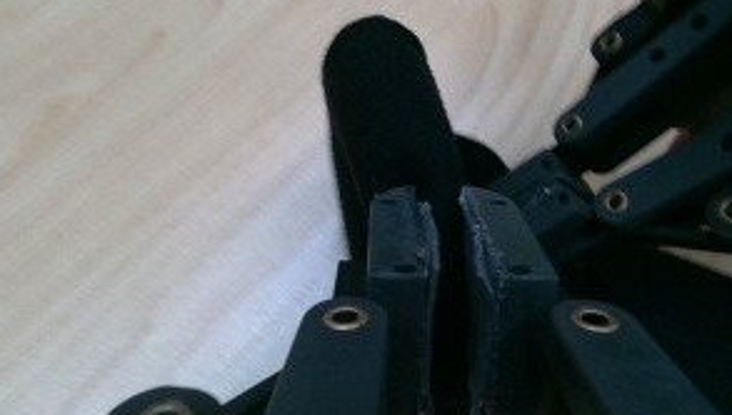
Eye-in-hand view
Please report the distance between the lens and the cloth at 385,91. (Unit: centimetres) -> Its depth is about 10.5 cm.
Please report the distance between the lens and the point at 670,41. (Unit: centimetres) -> Its depth is about 10.8 cm.
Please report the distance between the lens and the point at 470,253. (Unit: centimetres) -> Its depth is about 9.1 cm.
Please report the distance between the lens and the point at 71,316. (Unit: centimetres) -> Its depth is about 16.0 cm.
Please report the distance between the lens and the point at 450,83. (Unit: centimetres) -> Its depth is about 20.6 cm.
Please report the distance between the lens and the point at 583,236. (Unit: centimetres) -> Its depth is about 11.2 cm.
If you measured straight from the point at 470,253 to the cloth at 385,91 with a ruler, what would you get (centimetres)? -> It comes to 3.6 cm.
